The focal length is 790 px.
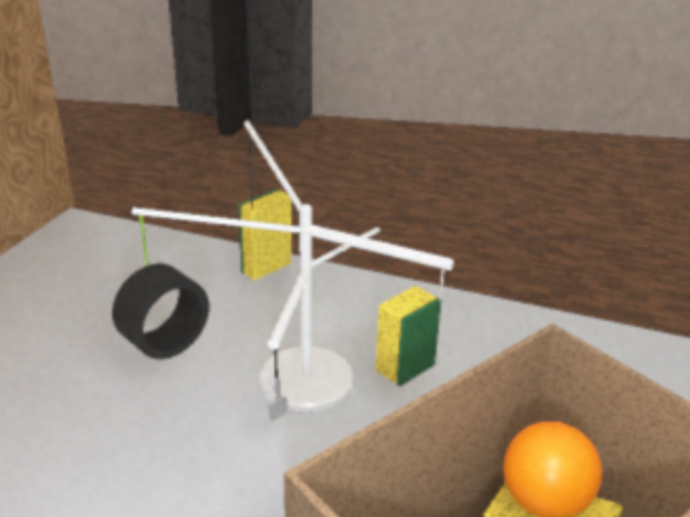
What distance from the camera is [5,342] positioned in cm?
102.9

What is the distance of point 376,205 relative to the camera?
2901 millimetres

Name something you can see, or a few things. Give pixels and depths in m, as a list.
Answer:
- sponge [264,243]: 1.066 m

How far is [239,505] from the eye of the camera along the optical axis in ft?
2.642

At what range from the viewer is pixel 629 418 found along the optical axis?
0.676 metres

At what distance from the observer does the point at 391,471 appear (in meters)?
0.635

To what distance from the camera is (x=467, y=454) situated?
2.320 ft

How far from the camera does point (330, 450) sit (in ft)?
1.879
